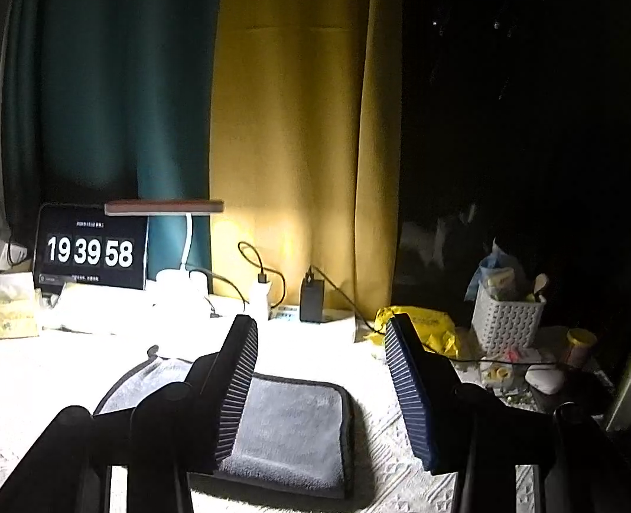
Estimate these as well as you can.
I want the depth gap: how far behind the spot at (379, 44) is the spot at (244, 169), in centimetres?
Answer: Around 14.8cm
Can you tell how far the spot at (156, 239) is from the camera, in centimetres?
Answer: Around 65.1cm
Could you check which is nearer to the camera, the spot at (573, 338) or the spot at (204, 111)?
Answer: The spot at (573, 338)
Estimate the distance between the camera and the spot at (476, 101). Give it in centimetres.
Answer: Around 52.5cm
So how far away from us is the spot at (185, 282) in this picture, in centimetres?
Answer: Around 60.4cm
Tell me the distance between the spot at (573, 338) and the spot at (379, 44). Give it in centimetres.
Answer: Around 54.9cm
